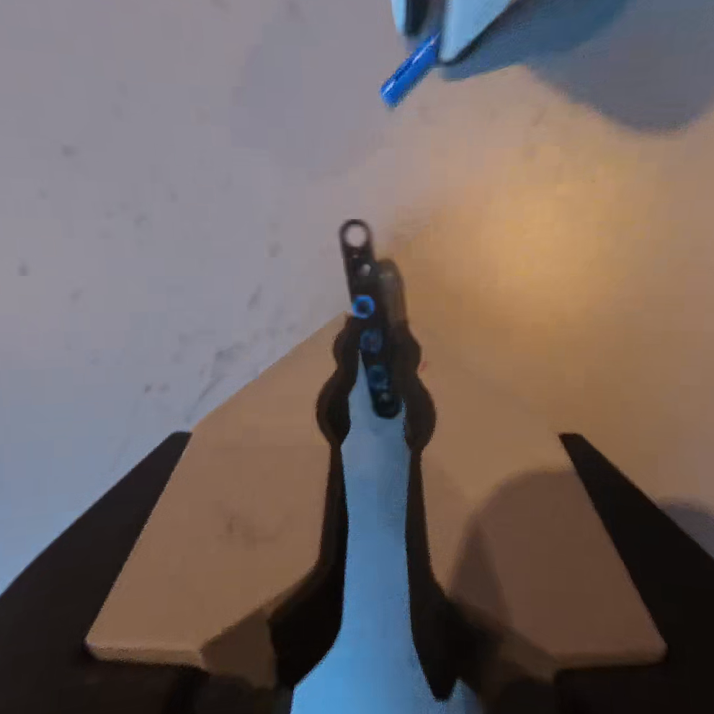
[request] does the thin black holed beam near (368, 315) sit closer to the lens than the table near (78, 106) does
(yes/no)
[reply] Yes.
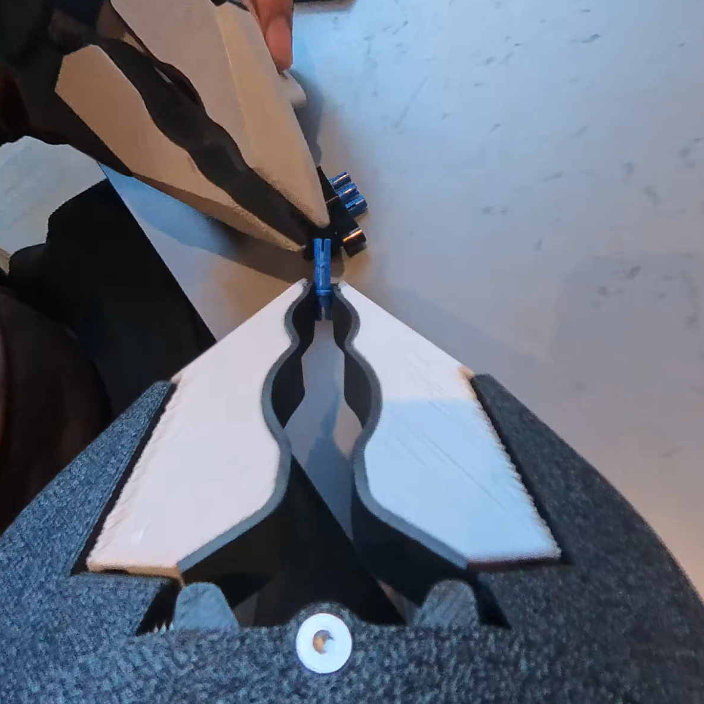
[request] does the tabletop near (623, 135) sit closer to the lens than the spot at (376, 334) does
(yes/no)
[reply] No.
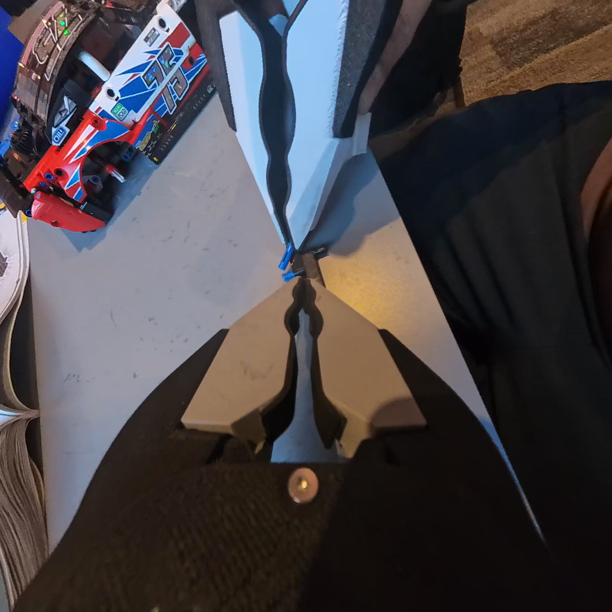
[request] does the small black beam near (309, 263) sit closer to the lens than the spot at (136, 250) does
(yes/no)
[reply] Yes.
